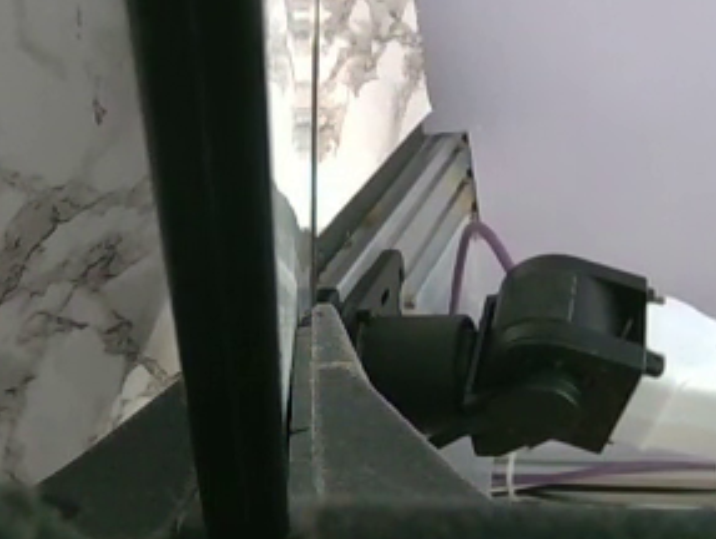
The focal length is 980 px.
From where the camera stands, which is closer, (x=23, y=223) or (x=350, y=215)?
(x=23, y=223)

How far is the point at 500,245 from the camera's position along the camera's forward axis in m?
0.799

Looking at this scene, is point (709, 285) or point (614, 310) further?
point (709, 285)

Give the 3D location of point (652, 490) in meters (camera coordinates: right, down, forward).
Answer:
(0.228, 0.170, 0.776)

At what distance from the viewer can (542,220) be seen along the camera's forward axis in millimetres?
780

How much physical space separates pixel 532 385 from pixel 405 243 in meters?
0.214

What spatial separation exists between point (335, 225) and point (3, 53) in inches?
10.95

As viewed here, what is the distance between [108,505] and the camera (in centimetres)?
7.6

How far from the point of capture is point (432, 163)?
71.9 cm

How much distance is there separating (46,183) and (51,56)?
0.131ft

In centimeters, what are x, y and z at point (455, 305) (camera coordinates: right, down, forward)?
(7.4, 2.6, 75.2)

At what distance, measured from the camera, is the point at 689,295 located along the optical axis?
0.774 m

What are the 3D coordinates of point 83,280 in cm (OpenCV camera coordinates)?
(-8.7, 0.3, 30.9)

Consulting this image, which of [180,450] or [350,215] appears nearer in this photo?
[180,450]

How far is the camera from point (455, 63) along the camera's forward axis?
2.440ft

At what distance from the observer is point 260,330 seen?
0.064m

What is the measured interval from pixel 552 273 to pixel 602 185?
0.967 ft

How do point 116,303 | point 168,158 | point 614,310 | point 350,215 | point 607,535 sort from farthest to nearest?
1. point 350,215
2. point 614,310
3. point 116,303
4. point 168,158
5. point 607,535

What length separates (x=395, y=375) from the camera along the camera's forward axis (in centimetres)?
49.2

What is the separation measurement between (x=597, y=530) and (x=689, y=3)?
2.336 feet

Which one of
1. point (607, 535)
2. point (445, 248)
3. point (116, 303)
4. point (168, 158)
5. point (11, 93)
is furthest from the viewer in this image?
point (445, 248)

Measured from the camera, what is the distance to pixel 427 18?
73.5 cm
